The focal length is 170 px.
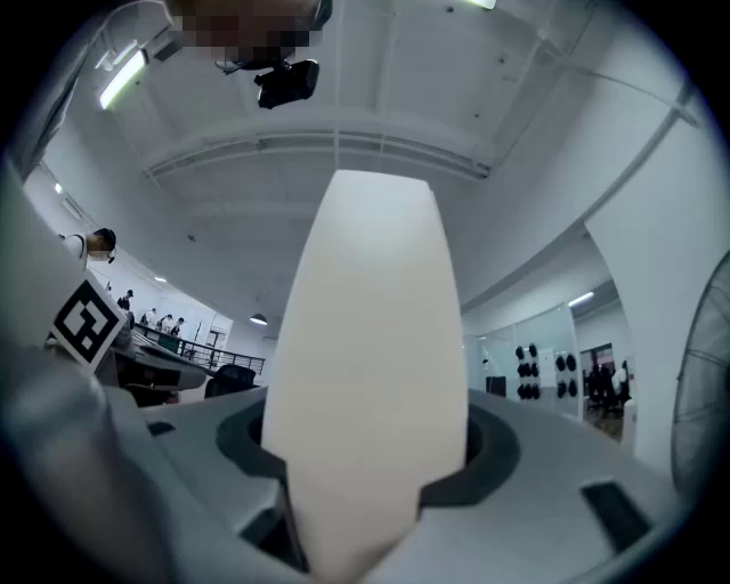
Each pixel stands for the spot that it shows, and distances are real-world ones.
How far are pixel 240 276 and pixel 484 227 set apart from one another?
6151 millimetres

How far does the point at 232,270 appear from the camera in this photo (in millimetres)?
4446

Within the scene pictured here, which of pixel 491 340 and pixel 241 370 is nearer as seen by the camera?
pixel 241 370

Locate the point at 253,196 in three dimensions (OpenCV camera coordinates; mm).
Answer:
(-1964, -1751, 2422)

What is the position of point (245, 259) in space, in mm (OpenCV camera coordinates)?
(-3225, -1022, 3981)

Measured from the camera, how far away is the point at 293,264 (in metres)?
4.08

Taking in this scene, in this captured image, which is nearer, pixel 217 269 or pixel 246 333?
pixel 217 269

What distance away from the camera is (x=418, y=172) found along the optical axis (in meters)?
1.92

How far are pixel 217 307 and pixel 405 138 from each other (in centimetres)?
591.5

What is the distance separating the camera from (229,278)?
14.891 ft

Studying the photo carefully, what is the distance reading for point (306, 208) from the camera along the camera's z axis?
2595mm

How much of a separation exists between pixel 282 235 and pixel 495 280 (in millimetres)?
3608

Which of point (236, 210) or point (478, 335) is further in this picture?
point (478, 335)

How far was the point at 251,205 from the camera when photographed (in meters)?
2.54

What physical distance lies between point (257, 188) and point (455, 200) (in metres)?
3.13

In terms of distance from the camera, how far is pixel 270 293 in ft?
18.05

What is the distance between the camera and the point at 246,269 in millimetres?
4426
